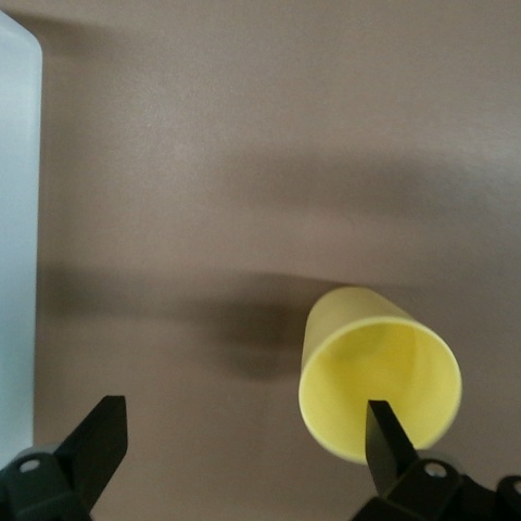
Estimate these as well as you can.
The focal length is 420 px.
- Looking at the image, is the cup at (368, 352) situated on the gripper's left or right?
- right
- What's the distance from my viewpoint to the cup at (368, 352)?
- 26.9 centimeters
